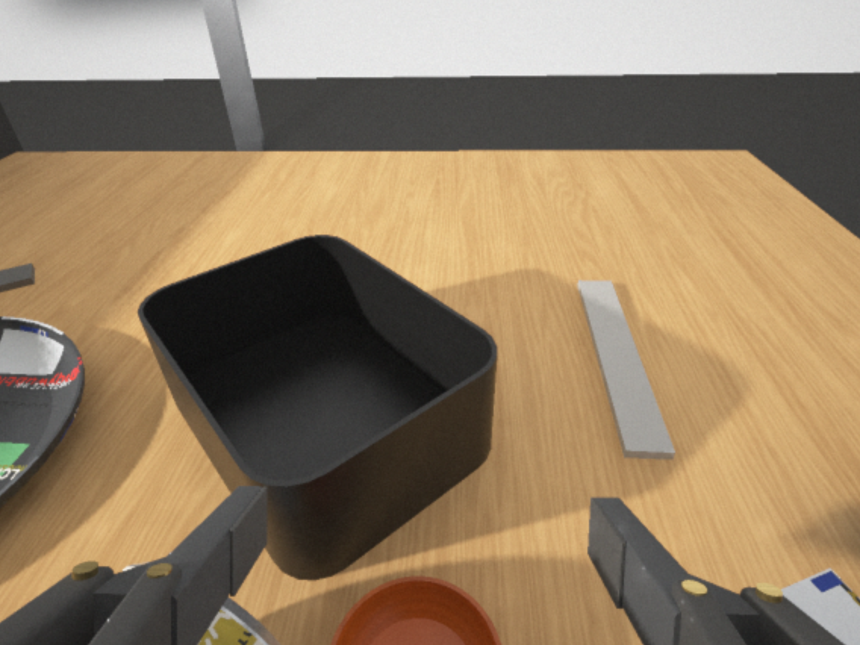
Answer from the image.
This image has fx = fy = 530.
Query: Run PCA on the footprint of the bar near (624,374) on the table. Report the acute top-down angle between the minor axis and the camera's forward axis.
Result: 86°
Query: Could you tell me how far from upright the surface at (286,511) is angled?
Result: 0°
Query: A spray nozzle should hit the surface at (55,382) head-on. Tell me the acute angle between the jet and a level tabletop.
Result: 70°
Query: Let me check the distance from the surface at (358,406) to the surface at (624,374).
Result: 17.2 cm
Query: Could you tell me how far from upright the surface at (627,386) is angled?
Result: 90°
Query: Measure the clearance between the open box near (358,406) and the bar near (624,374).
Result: 7.4 cm
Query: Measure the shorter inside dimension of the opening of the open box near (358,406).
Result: 13.0 cm
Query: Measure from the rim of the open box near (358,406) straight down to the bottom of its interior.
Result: 6.7 cm
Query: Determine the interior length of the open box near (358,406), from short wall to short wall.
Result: 17.8 cm
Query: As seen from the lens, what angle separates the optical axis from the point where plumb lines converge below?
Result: 53°
